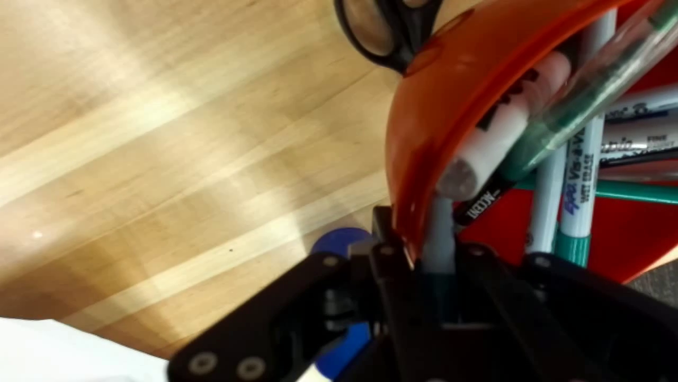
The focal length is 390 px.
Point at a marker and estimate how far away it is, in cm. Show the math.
Pixel: (488, 142)
Edges: (447, 196), (560, 52)
Span in pixels = sqrt((560 - 447)^2 + (196 - 52)^2) = 183 px
Physical span: about 5.8 cm
Distance = focal length * physical span / span in pixels = 390 * 5.8 / 183 = 12.4 cm
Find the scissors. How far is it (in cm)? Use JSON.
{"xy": [410, 20], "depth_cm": 23.5}
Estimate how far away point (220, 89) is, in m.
0.247
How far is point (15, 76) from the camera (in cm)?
22.1
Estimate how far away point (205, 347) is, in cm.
8.4
